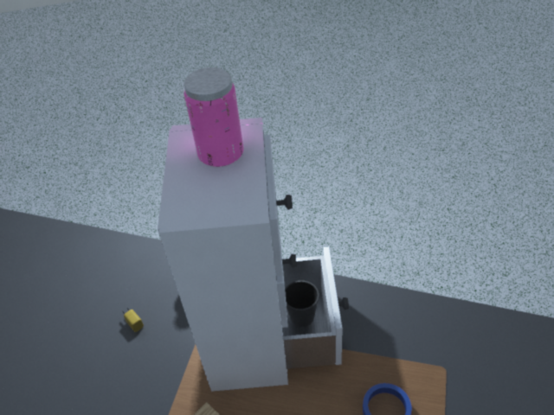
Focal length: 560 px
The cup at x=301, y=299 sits 1.28 m from the camera.
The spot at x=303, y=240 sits 2.27 m from the camera.
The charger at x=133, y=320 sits 1.29 m from the camera.
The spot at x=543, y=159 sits 2.51 m from the camera.
